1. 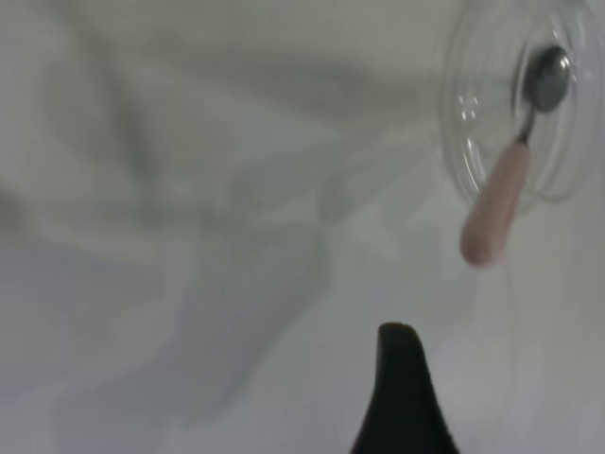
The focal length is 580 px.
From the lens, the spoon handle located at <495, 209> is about 6in away.
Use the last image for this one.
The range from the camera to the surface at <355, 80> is 7in.
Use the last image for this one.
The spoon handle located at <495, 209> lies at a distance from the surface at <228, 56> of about 3in.
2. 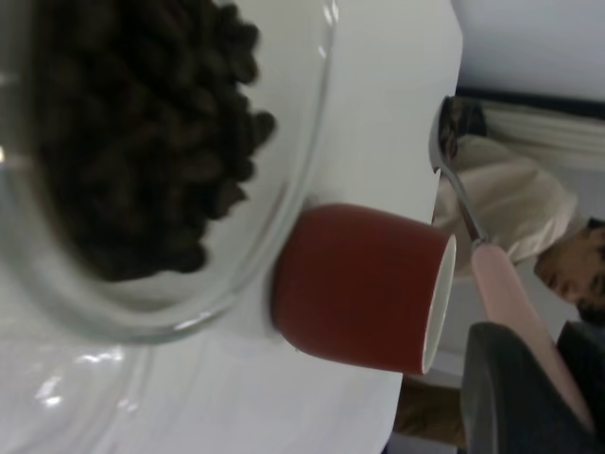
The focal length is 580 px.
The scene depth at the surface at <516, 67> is 36in.
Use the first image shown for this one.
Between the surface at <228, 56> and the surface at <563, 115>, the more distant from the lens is the surface at <563, 115>.
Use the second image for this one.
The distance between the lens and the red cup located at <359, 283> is 12in.
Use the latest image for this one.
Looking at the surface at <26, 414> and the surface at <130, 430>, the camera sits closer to the surface at <26, 414>.
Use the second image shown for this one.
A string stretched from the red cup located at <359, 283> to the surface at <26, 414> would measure 7in.
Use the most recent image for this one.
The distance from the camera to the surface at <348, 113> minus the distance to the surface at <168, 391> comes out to 6in.
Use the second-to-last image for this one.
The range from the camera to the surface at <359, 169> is 8in.
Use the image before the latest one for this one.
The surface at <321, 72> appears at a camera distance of 7in.
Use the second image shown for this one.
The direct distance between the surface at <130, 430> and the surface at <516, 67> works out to 34in.
